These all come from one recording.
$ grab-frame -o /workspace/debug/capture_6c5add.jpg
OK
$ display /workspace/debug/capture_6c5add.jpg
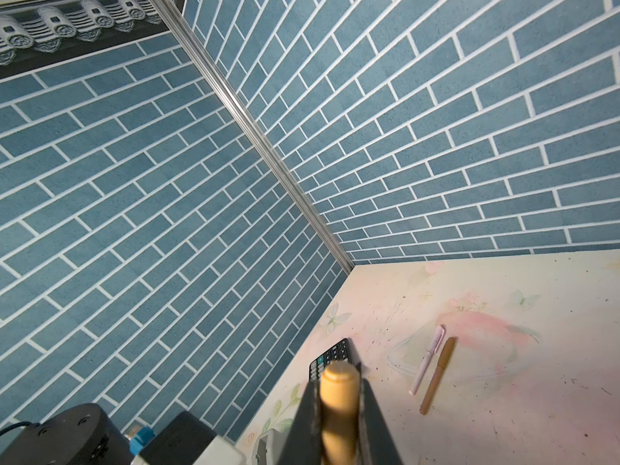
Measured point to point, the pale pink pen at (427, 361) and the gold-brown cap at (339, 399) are 18.8 inches apart.
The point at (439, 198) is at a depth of 22.4 inches.
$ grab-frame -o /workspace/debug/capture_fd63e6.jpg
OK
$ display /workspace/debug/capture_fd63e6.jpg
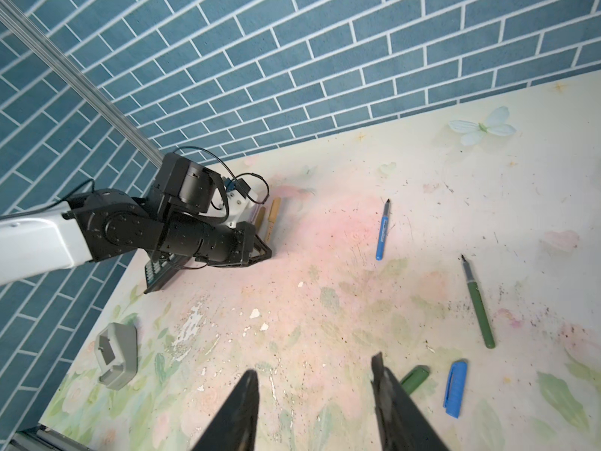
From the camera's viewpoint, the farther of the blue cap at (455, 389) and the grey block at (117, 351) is the grey block.
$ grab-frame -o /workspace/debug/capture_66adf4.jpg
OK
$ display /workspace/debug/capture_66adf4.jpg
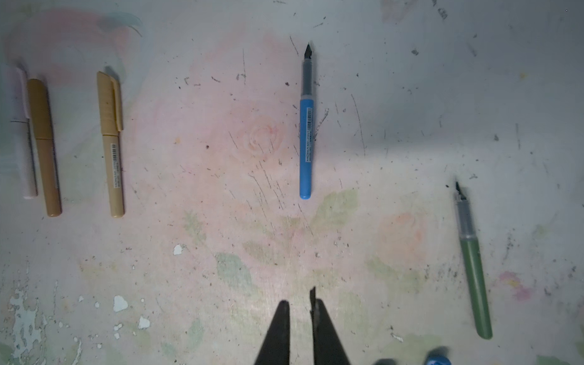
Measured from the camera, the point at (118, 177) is 9.0 inches away.
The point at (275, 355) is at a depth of 2.5 inches.
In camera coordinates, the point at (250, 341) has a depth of 8.5 inches.
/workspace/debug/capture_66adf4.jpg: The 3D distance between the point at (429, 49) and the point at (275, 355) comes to 8.6 inches.
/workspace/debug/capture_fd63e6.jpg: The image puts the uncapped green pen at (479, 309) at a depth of 12.5 inches.
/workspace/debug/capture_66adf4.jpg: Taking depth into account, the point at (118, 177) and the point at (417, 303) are 12.4 inches apart.
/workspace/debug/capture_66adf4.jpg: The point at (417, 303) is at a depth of 7.2 inches.
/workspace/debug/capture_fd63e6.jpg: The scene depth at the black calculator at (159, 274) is 24.3 inches.
